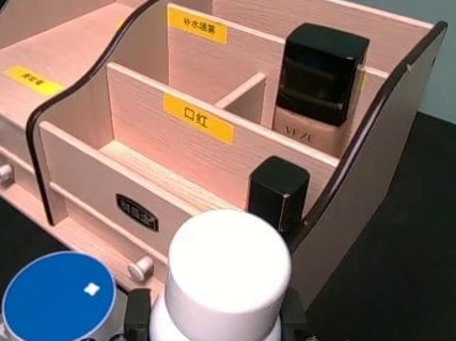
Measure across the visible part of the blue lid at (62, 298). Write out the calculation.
Actual size ≈ 5.4 cm
Opposite edges: (3, 298), (115, 298)
Apparent size = 115 − 3 = 112 px
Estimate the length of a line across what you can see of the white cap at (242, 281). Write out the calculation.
Actual size ≈ 3.1 cm
Opposite edges: (168, 273), (286, 287)
Apparent size = √((286 − 168)² + (287 − 273)²) = 119 px
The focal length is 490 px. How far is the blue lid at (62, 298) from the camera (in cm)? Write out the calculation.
Distance from the camera = focal length × actual size / apparent size = 490 × 5.4 / 112 = 23.6 cm
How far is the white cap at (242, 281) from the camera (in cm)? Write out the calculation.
Distance from the camera = focal length × actual size / apparent size = 490 × 3.1 / 119 = 12.8 cm
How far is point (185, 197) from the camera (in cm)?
29.9
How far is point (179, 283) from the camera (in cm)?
12.5
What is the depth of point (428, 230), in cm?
33.2
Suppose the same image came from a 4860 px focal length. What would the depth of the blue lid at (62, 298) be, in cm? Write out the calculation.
Distance from the camera = focal length × actual size / apparent size = 4860 × 5.4 / 112 = 234.3 cm
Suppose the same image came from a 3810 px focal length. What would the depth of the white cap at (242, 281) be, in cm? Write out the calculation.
Distance from the camera = focal length × actual size / apparent size = 3810 × 3.1 / 119 = 99.3 cm
